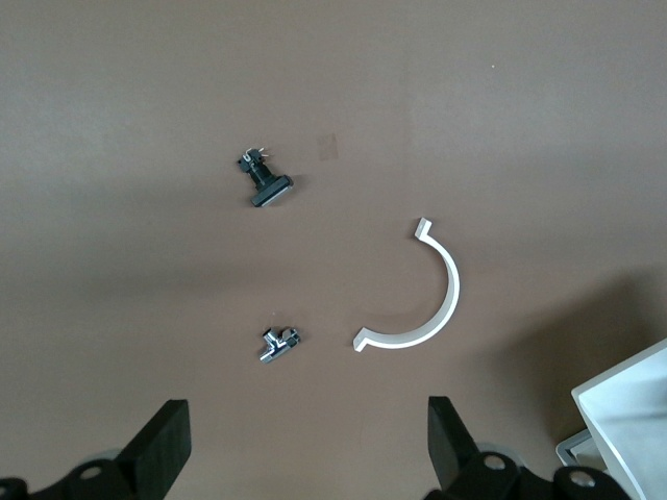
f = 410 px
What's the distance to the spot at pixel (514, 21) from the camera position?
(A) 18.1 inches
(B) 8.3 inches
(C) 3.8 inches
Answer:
(A)
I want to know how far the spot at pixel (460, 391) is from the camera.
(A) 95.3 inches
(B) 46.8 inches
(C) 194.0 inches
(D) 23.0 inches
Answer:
(D)
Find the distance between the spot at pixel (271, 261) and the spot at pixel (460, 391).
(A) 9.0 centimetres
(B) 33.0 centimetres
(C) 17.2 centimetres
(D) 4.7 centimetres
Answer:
(B)
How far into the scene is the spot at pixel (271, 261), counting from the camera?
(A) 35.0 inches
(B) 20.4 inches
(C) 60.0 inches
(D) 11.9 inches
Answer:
(B)
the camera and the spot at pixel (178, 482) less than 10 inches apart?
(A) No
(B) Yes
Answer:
(A)
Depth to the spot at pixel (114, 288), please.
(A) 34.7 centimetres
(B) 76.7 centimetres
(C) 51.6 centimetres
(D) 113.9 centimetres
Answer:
(C)
